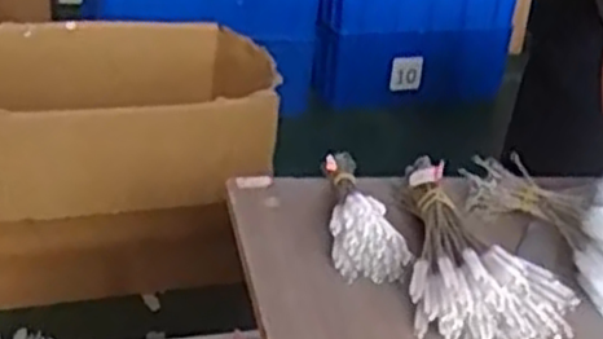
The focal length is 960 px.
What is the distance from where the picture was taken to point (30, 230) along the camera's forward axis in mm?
1713

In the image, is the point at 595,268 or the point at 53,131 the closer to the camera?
the point at 595,268

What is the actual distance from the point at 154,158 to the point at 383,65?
1.199 m

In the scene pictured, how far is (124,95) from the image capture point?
211.0 centimetres

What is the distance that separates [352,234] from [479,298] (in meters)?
0.116

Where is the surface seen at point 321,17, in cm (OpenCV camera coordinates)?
(5.5, -41.8, 263.4)

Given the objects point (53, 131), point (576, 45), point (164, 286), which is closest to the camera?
point (576, 45)

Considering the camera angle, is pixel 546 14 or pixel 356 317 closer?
pixel 356 317

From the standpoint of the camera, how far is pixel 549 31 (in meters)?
1.377

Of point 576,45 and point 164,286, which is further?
point 164,286

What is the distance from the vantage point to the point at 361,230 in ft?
2.446

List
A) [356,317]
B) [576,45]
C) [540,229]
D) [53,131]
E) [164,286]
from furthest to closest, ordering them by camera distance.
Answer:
[164,286] → [53,131] → [576,45] → [540,229] → [356,317]

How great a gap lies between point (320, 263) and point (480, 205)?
0.182 metres

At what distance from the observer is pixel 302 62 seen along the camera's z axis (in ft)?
8.788

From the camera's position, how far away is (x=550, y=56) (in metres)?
1.366

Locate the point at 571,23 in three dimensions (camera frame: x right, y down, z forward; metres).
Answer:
(0.375, -0.202, 1.330)

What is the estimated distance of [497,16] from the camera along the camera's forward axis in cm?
277.1

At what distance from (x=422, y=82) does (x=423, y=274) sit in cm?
213.1

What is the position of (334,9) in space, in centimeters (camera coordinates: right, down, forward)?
(9.0, -43.6, 260.9)

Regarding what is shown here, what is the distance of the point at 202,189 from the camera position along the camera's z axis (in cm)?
177.9

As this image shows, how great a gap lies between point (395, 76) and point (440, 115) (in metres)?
0.340

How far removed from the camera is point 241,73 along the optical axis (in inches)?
79.96

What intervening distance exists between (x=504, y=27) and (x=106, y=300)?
146.7 cm
